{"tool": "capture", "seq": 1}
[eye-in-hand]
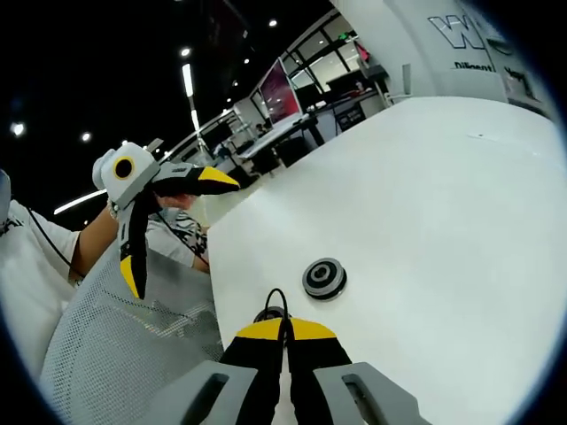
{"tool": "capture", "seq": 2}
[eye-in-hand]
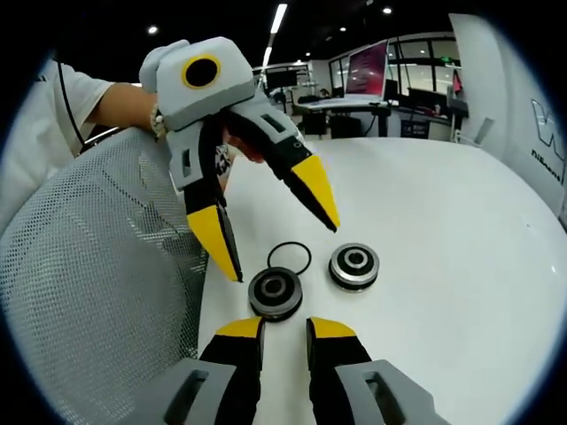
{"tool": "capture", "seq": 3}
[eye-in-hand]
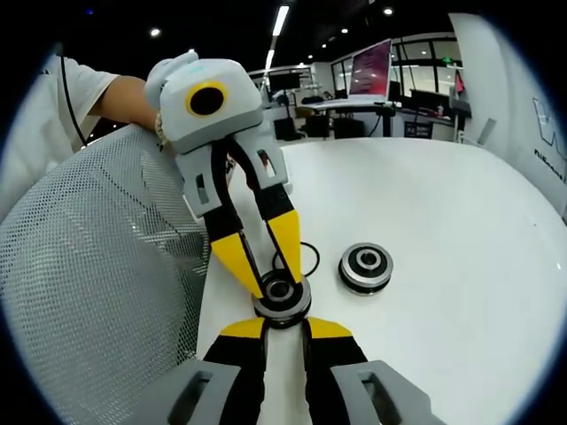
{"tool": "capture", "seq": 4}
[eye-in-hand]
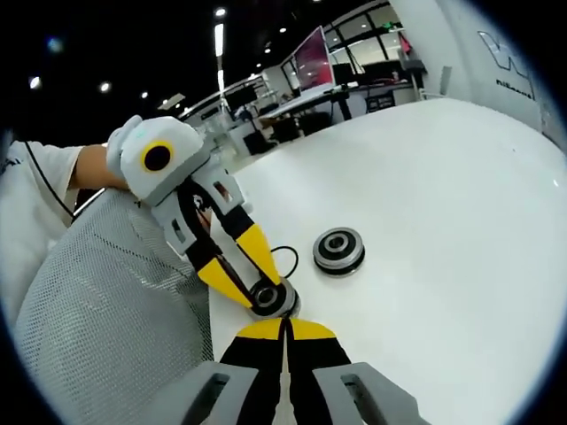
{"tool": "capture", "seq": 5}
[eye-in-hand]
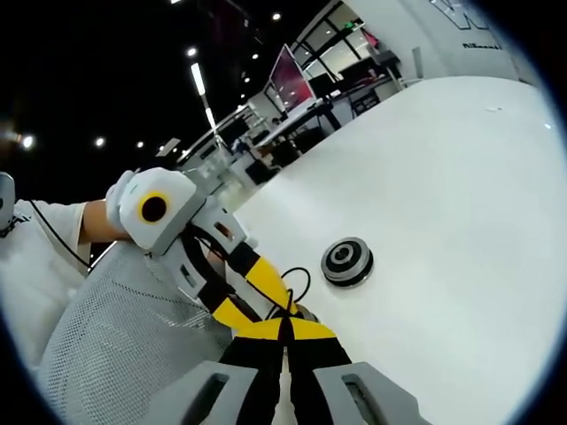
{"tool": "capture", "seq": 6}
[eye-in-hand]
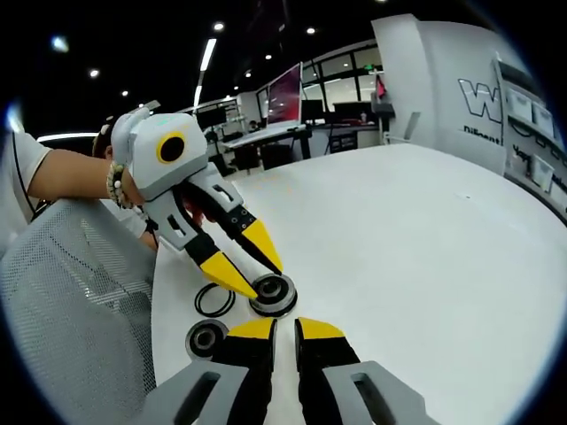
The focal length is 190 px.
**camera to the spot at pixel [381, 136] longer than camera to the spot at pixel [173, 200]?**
yes

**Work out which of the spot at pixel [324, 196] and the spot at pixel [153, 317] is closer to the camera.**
For the spot at pixel [324, 196] versus the spot at pixel [153, 317], closer to the camera is the spot at pixel [153, 317].

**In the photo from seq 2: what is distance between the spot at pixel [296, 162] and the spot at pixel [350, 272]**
The distance from the spot at pixel [296, 162] to the spot at pixel [350, 272] is 93 mm.

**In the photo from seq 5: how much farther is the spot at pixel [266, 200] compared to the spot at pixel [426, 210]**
Seen from the camera, the spot at pixel [266, 200] lies further off than the spot at pixel [426, 210] by about 276 mm.

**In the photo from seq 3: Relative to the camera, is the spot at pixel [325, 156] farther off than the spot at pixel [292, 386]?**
yes

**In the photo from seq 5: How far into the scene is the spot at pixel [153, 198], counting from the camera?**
From where the picture was taken, the spot at pixel [153, 198] is about 120 mm away.

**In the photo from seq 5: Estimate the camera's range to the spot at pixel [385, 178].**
The z-distance from the camera to the spot at pixel [385, 178] is 212 mm.

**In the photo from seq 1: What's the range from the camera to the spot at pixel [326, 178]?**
The camera depth at the spot at pixel [326, 178] is 368 mm.

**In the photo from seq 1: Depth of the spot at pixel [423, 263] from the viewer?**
The estimated depth of the spot at pixel [423, 263] from the camera is 139 mm.

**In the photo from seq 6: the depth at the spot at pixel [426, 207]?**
The distance from the camera to the spot at pixel [426, 207] comes out to 256 mm.

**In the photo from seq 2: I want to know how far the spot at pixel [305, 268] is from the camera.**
From the lens, the spot at pixel [305, 268] is about 170 mm away.

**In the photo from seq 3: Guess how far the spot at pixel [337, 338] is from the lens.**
The camera is separated from the spot at pixel [337, 338] by 76 mm.

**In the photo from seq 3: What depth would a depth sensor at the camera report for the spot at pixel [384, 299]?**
The distance from the camera to the spot at pixel [384, 299] comes out to 123 mm.

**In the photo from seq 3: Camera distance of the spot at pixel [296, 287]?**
The range from the camera to the spot at pixel [296, 287] is 127 mm.

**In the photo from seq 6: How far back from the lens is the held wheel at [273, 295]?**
From where the picture was taken, the held wheel at [273, 295] is about 149 mm away.

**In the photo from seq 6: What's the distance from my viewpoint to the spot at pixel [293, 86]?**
The distance from the camera to the spot at pixel [293, 86] is 516 mm.

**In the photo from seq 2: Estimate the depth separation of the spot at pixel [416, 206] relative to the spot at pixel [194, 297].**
The difference in camera distance, the spot at pixel [416, 206] minus the spot at pixel [194, 297], is 30 mm.

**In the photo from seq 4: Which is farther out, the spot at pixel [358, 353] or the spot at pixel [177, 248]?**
Of the spot at pixel [358, 353] and the spot at pixel [177, 248], the camera is farther from the spot at pixel [177, 248].

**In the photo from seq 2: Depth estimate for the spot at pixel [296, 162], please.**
Seen from the camera, the spot at pixel [296, 162] lies at a depth of 116 mm.

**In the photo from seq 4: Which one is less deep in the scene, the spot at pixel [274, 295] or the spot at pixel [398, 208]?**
For the spot at pixel [274, 295] versus the spot at pixel [398, 208], closer to the camera is the spot at pixel [274, 295].

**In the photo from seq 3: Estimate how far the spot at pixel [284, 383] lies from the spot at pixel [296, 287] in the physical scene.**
In the real scene, the spot at pixel [296, 287] and the spot at pixel [284, 383] are separated by 70 mm, point to point.

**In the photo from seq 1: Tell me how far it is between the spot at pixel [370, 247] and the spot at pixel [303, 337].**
In the real scene, the spot at pixel [370, 247] and the spot at pixel [303, 337] are separated by 141 mm, point to point.

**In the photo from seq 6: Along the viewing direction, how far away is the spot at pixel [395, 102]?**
The spot at pixel [395, 102] sits 1568 mm from the camera.

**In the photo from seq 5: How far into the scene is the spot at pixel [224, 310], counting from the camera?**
In camera coordinates, the spot at pixel [224, 310] has a depth of 127 mm.

